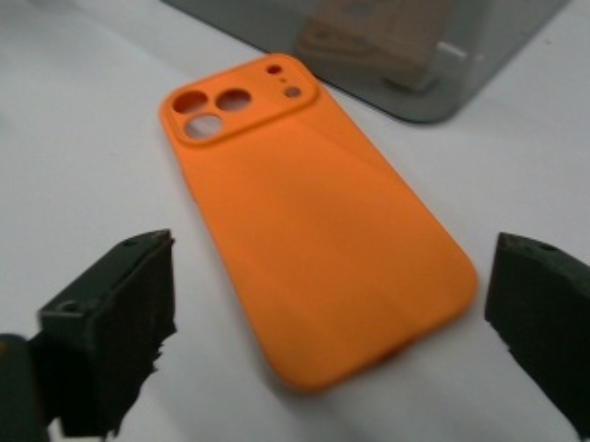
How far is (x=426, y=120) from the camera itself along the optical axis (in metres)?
0.18

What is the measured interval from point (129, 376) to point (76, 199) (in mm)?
129

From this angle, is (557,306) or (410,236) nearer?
(557,306)

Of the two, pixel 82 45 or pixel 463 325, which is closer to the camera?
pixel 463 325

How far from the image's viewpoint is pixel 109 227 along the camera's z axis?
0.17m

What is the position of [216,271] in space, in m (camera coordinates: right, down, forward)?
(-0.029, 0.019, 0.149)

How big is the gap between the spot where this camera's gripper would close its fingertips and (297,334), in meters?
0.03

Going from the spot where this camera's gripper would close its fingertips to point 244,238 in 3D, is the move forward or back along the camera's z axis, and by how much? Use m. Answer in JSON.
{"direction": "forward", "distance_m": 0.031}

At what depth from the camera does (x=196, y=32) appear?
0.795ft

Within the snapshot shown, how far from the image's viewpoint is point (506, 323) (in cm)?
9.0

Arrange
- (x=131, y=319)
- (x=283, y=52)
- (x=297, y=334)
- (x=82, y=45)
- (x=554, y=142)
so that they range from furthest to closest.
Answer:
(x=82, y=45) > (x=283, y=52) > (x=554, y=142) > (x=297, y=334) > (x=131, y=319)

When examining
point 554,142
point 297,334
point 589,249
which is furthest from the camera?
point 554,142

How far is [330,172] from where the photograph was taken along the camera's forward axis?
6.19 inches

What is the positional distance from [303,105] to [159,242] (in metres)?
0.11

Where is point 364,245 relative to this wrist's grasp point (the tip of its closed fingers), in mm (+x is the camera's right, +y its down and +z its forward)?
(16, 2, 26)

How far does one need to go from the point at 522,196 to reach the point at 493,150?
0.03 meters

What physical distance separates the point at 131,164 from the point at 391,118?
0.403 ft

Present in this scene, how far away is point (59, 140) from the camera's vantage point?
7.80 inches

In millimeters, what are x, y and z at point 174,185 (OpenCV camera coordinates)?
(-53, -16, 175)

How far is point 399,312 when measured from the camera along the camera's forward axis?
0.411 ft

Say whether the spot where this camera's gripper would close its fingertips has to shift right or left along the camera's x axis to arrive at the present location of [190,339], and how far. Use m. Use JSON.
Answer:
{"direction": "left", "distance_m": 0.043}

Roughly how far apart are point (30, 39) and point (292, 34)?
172mm

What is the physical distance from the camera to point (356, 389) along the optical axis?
4.85 inches

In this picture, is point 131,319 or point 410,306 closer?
point 131,319

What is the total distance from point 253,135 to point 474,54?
0.417ft

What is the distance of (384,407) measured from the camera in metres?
0.12

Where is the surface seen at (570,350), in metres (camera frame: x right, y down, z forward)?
(0.049, 0.023, 0.072)
